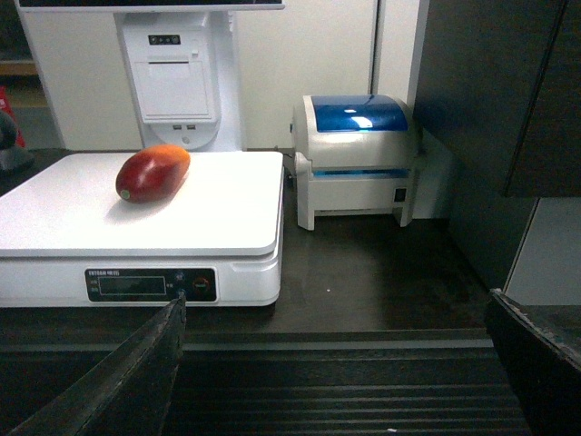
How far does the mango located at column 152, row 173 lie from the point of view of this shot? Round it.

0.41 m.

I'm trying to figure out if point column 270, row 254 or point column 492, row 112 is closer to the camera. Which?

Point column 492, row 112.

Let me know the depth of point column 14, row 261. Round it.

0.36 m.

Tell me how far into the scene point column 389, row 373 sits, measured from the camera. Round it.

0.41 m.

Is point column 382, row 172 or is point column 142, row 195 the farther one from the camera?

Point column 382, row 172.

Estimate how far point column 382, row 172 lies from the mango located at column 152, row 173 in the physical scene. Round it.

0.30 m.

